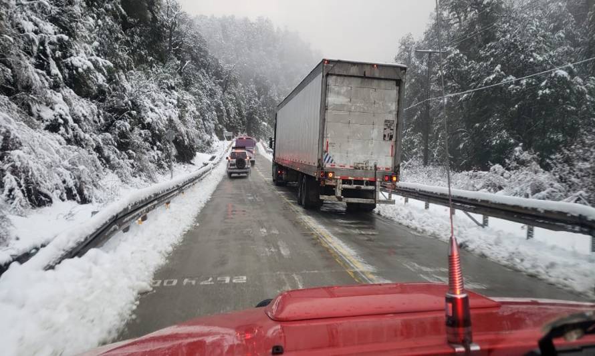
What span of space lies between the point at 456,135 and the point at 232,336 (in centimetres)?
3164

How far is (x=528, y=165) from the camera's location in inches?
677

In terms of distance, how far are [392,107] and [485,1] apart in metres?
22.0

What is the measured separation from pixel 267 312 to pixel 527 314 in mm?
1493

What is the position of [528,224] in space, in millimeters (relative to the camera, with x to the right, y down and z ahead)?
(4654, 930, 7711)

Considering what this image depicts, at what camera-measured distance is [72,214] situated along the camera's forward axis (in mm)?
9320

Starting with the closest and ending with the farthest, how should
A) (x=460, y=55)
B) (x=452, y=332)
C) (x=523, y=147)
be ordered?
(x=452, y=332) → (x=523, y=147) → (x=460, y=55)

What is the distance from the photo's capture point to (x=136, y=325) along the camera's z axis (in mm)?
3943

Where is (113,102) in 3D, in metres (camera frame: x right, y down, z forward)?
(-7.94, -3.27, 16.55)

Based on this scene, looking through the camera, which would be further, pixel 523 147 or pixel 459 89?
pixel 459 89

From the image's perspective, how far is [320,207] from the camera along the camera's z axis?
46.0 feet

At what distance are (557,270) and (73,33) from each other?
1365 cm

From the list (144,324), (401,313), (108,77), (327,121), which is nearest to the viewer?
(401,313)

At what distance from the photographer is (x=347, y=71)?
11219mm

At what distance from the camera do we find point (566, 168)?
12.7 meters

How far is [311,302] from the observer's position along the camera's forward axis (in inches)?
90.0

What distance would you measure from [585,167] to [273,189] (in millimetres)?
13461

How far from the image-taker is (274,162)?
24797mm

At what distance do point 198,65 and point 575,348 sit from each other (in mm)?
62890

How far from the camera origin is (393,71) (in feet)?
37.0

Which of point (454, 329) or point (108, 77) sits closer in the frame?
point (454, 329)

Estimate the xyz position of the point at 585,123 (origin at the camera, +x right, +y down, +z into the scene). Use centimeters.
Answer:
(1562, -297, 2072)

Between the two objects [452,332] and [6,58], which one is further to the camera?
[6,58]
